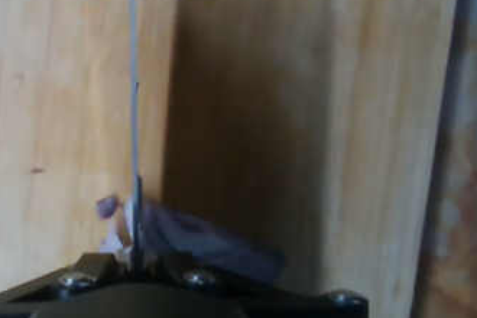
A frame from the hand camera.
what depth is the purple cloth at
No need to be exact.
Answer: approx. 29 cm
